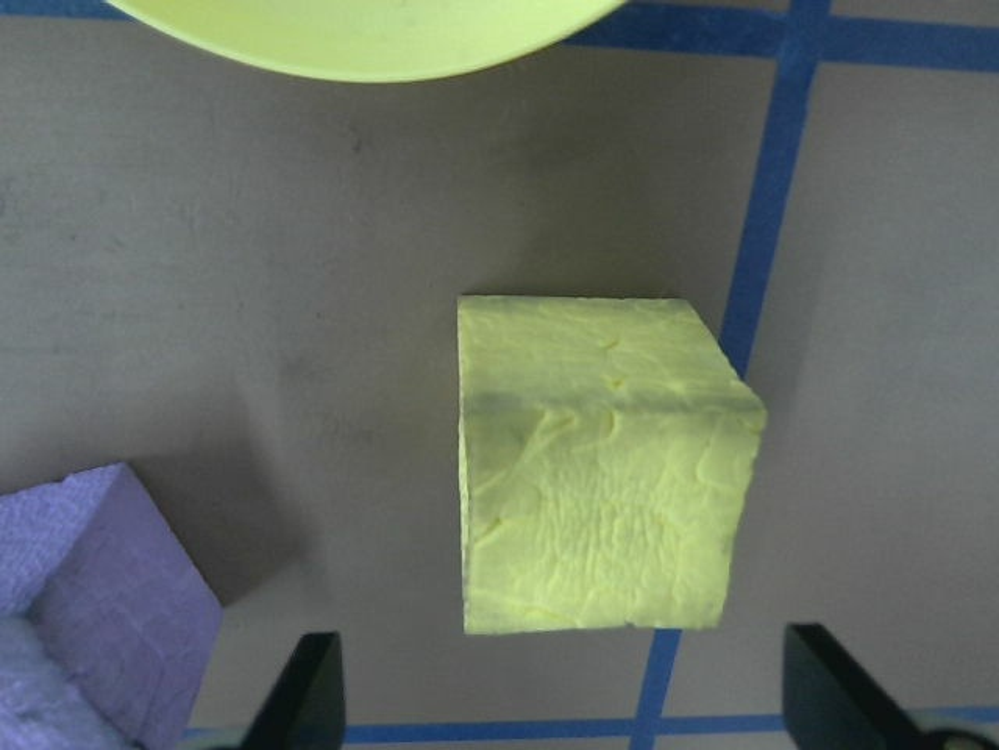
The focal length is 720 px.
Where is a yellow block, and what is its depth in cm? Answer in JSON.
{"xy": [609, 441], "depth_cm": 14.4}
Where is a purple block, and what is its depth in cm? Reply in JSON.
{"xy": [127, 613], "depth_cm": 18.6}
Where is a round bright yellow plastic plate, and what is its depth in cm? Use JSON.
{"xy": [341, 39], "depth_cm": 15.0}
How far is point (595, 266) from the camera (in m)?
0.191
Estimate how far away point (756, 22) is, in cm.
16.8
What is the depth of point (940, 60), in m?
0.174
